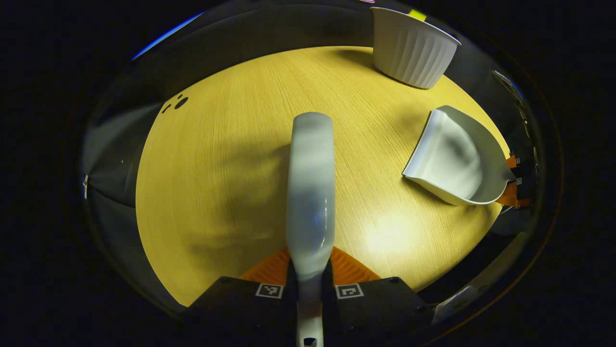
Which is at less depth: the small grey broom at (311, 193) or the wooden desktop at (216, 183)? small grey broom
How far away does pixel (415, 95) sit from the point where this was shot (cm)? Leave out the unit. 19
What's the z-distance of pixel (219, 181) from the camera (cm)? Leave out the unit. 16
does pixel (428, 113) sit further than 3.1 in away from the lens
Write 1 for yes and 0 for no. 1
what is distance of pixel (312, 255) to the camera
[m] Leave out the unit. 0.09
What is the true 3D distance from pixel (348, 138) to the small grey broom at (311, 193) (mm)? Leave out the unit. 100
